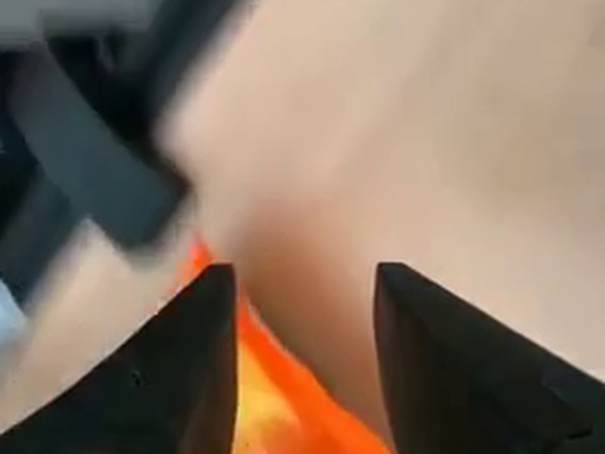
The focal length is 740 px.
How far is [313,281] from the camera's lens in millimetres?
153

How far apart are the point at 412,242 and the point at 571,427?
75 millimetres

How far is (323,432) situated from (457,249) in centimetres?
4.2

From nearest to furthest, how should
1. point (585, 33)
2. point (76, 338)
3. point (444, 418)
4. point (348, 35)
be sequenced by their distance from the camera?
1. point (444, 418)
2. point (585, 33)
3. point (348, 35)
4. point (76, 338)

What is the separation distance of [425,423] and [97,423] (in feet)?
0.135

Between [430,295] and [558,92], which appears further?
[558,92]

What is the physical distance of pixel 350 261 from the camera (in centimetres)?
14.7

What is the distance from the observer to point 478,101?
0.125 metres

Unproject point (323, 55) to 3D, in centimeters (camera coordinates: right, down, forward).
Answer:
(0.4, -3.2, 13.8)

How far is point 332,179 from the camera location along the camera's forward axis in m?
0.144

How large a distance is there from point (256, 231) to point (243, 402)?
0.035 meters

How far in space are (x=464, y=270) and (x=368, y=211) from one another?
0.067ft

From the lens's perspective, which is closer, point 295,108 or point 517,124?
point 517,124

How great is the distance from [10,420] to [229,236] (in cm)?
11.4

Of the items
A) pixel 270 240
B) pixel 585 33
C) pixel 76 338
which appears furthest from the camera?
pixel 76 338

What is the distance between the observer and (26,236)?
0.200 m

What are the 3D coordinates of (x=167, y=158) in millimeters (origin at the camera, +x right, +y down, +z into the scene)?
(-30, -15, 165)

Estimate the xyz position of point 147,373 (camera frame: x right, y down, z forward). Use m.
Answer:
(-0.015, 0.014, 0.071)

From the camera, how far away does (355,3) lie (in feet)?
0.432

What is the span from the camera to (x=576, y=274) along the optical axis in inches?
4.92

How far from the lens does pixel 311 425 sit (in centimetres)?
14.1

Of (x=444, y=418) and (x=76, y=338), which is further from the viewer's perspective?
(x=76, y=338)

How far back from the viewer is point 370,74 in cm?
13.4
